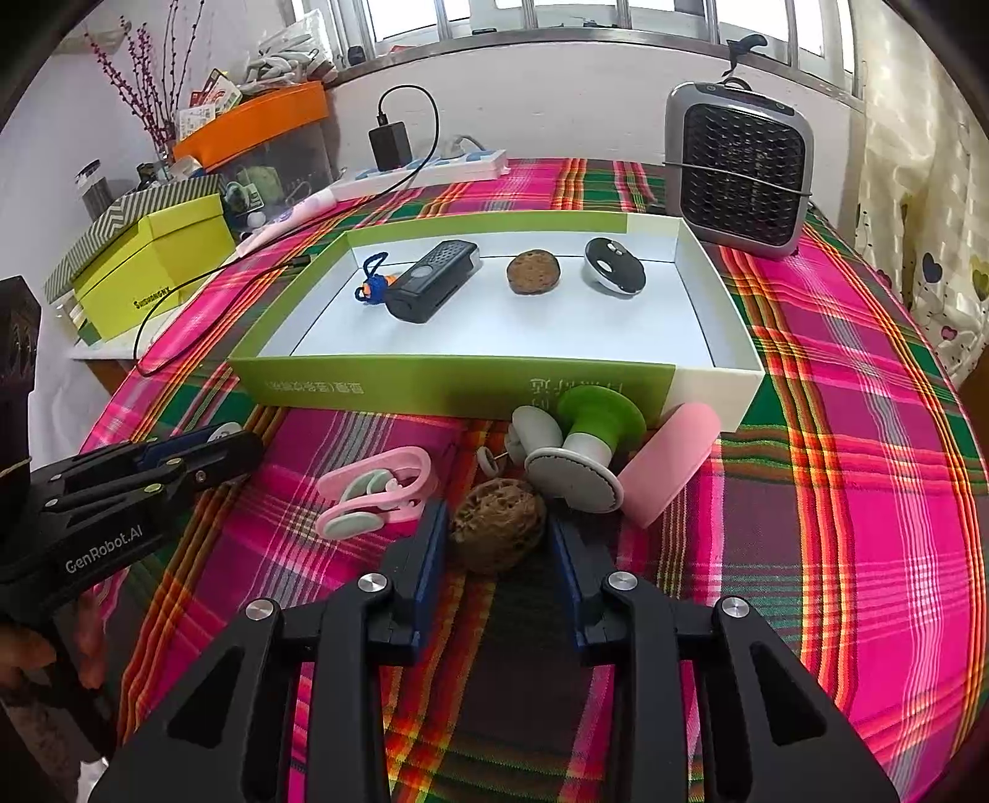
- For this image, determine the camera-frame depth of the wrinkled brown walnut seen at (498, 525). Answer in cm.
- 10.5 cm
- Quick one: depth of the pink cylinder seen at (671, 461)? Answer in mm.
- 110 mm
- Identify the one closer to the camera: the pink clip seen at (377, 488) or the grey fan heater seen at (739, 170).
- The pink clip
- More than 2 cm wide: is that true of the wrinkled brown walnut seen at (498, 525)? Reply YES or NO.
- YES
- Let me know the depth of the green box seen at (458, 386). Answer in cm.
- 14.5 cm
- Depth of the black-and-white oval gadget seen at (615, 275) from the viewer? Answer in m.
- 0.192 m
